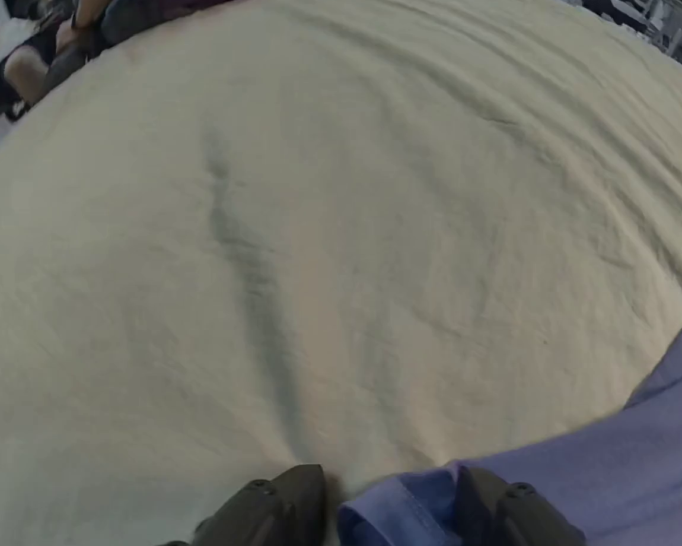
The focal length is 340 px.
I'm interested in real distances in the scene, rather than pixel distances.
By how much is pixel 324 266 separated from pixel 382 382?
5.1 cm

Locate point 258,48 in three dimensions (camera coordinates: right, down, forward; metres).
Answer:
(-0.081, -0.205, 0.263)

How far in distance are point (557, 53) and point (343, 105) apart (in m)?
0.27

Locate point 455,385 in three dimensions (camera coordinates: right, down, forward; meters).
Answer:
(0.038, 0.037, 0.103)

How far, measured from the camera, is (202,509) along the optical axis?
89 millimetres

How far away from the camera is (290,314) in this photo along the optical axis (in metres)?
0.12

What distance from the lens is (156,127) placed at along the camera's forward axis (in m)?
0.21

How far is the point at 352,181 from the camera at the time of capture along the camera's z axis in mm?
156

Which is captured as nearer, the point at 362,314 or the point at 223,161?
the point at 362,314

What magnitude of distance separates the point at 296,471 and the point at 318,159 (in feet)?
0.46

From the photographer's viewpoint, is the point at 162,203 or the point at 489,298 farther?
the point at 162,203

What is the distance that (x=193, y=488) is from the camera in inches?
3.66

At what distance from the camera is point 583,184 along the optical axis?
151 millimetres

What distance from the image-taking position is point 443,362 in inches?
4.25

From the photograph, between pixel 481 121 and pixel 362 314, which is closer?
pixel 362 314

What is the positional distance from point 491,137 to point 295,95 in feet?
0.41

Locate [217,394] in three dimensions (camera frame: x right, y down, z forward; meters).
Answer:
(-0.045, 0.041, 0.110)

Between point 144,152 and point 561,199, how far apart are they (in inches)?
9.75

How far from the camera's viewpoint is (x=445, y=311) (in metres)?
0.12

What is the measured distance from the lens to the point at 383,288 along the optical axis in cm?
12.5

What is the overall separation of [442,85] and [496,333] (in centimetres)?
17.9
